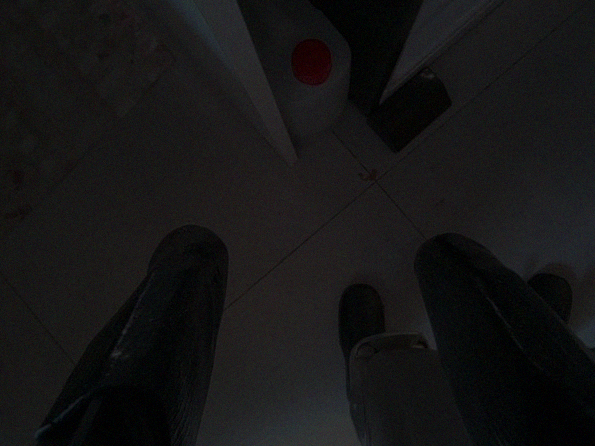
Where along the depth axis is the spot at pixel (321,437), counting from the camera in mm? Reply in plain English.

The range from the camera to the spot at pixel (321,437) is 647 millimetres.

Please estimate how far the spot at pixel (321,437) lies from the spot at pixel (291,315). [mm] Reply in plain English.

The segment joining the spot at pixel (321,437) and the spot at pixel (291,315) has a length of 204 millimetres.

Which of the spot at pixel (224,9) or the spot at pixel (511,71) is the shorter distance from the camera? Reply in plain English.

For the spot at pixel (224,9) versus the spot at pixel (511,71), closer to the camera is the spot at pixel (224,9).

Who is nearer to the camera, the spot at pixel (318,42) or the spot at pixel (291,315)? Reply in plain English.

Between the spot at pixel (318,42) and the spot at pixel (291,315), the lens is nearest to the spot at pixel (318,42).

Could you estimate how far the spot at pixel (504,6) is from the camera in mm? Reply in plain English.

The z-distance from the camera to the spot at pixel (504,6) is 630 millimetres.

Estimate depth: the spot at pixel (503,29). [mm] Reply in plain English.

The spot at pixel (503,29) appears at a camera distance of 631 millimetres.

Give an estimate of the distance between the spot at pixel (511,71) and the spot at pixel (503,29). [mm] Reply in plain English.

Straight-line distance, the spot at pixel (511,71) to the spot at pixel (503,29): 68 millimetres.

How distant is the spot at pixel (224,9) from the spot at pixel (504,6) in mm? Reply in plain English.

The Euclidean distance from the spot at pixel (504,6) to the spot at pixel (224,9) measures 607 millimetres.

